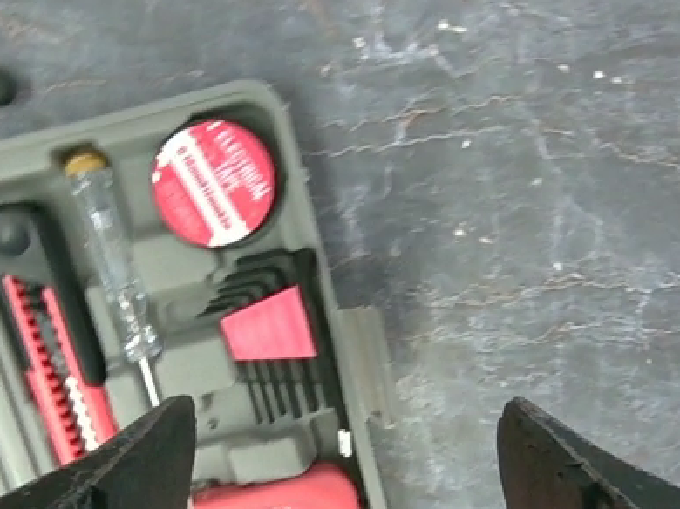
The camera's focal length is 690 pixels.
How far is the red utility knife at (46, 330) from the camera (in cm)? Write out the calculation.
Real size ≈ 2.7 cm
Endpoints: (15, 341), (89, 316)
Size in pixels = sqrt((89 - 15)^2 + (341 - 316)^2) = 78 px
Depth = focal length * real size / size in pixels = 690 * 2.7 / 78 = 23.9 cm
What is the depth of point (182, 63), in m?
0.244
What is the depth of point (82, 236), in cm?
24.5
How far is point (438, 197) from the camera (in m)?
0.257
